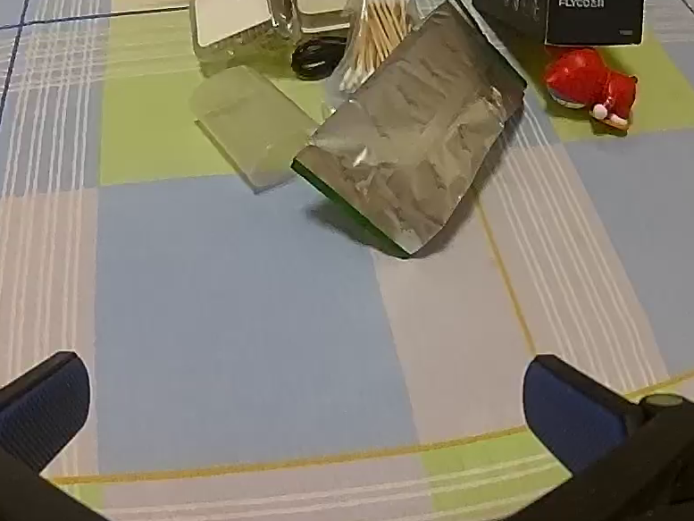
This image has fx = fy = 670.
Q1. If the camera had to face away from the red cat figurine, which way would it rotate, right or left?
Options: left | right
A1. left

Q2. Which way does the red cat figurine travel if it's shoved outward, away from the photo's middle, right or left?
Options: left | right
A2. right

